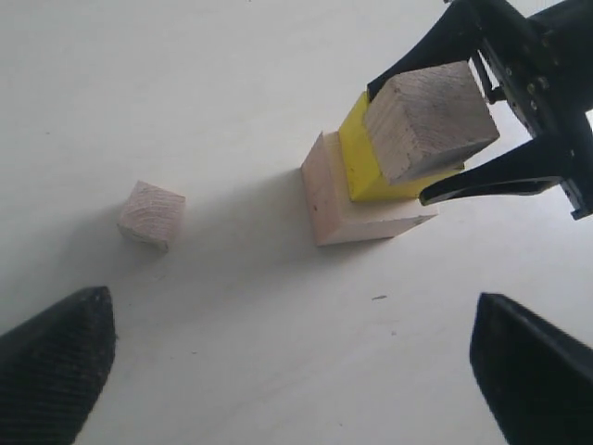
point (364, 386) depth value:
15 inches.
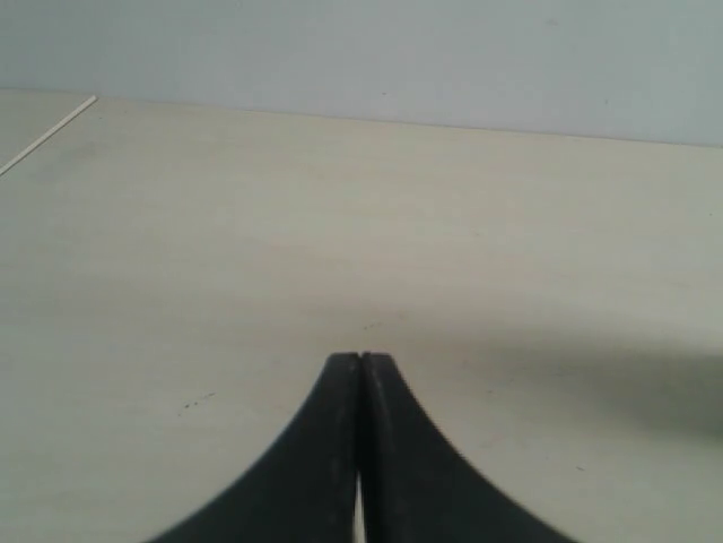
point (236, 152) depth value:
23 inches.
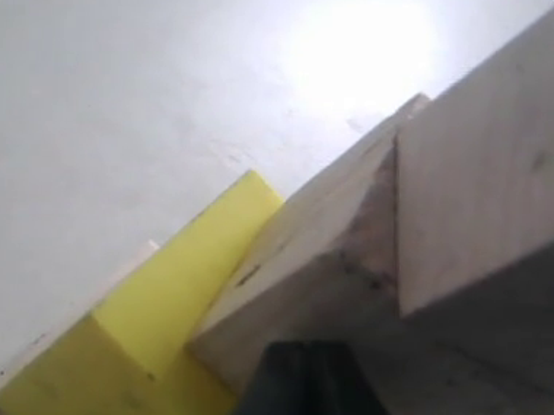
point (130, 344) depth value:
5 inches.
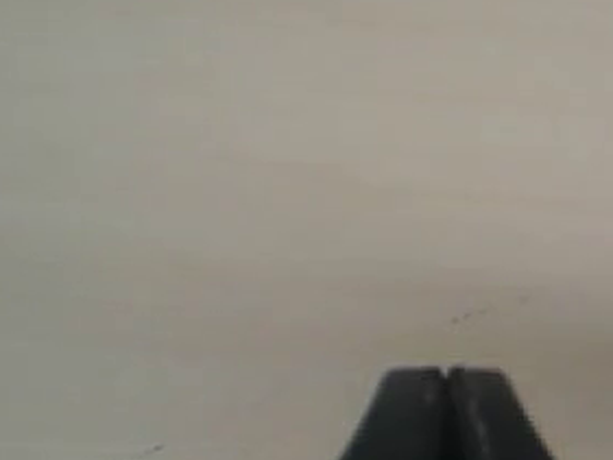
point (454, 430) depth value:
4 inches.
